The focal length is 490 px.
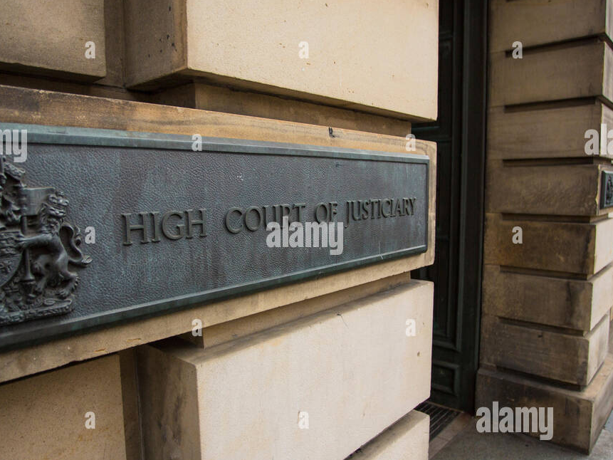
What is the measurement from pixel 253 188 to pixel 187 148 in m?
0.27

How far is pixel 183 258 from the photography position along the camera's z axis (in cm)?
135

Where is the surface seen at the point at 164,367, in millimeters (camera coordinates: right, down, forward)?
(-439, 426, 1490)

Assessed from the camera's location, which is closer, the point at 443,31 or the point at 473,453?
the point at 473,453

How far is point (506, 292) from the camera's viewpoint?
4.79 meters

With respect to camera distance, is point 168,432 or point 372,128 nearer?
point 168,432

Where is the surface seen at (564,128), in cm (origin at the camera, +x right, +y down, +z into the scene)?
(229, -89, 447)

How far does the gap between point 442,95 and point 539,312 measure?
2.37 meters

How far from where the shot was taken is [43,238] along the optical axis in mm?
1078

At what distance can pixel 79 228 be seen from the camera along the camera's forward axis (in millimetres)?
1145

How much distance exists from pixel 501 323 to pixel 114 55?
4.42 m

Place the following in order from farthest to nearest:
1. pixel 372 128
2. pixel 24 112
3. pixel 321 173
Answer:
pixel 372 128, pixel 321 173, pixel 24 112

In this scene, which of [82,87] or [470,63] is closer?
[82,87]

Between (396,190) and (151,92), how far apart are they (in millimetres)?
1131

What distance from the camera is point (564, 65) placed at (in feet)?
14.7

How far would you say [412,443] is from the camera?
247 cm

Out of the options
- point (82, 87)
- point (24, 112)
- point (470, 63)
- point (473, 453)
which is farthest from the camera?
point (470, 63)

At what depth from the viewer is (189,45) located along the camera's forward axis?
142 cm

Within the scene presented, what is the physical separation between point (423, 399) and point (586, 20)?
143 inches

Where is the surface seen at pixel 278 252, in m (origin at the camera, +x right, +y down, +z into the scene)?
(-0.10, 0.08, 1.64)

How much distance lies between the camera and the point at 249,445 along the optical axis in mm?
1569

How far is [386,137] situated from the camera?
2249 mm

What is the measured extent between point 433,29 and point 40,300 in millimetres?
2274
